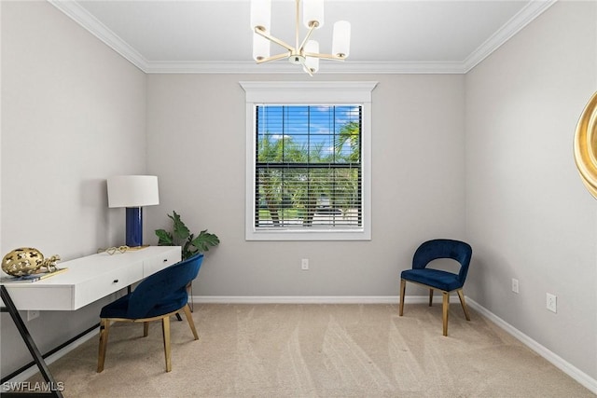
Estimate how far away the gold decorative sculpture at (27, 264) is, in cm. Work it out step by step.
Opposite edges: (1, 265), (59, 257)
Real size ≈ 35.0 cm
Apparent size = √((59 − 1)² + (265 − 257)²) = 59 px
Focal length ≈ 340 px
Distance from the camera = focal length × real size / apparent size = 340 × 35.0 / 59 = 201.7 cm
